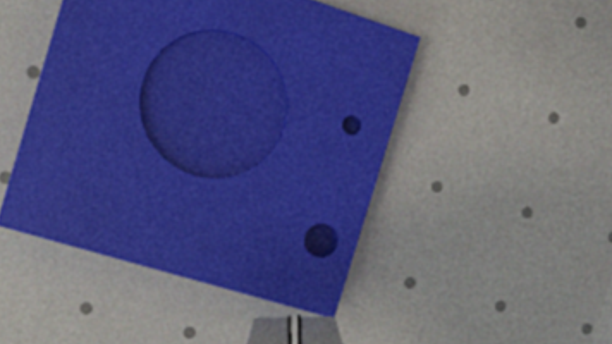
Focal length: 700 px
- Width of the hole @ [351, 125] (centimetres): 0.5
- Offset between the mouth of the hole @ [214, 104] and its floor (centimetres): 0.3
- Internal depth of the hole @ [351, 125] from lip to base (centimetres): 0.6
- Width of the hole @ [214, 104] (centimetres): 4.0
